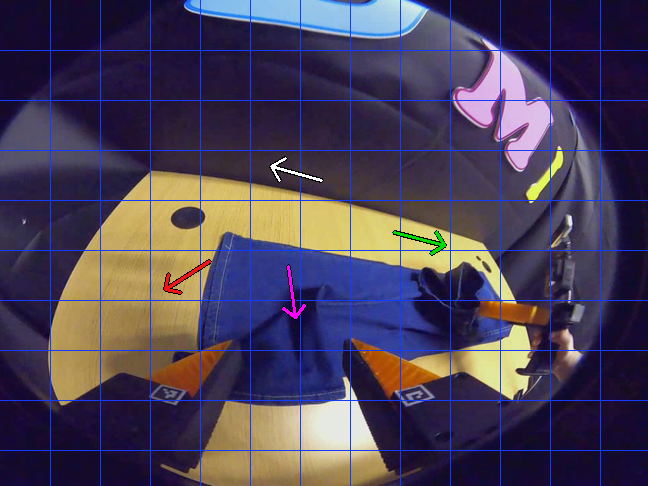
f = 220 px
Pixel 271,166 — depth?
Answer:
In this image, the depth of pixel 271,166 is roughly 13.3 inches.
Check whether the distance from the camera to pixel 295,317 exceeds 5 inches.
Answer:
Yes
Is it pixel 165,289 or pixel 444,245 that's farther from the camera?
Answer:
Looking at pixel 165,289 and pixel 444,245, the one further back is pixel 444,245.
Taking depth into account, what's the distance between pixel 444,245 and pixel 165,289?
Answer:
The straight-line distance between pixel 444,245 and pixel 165,289 is 23.4 inches.
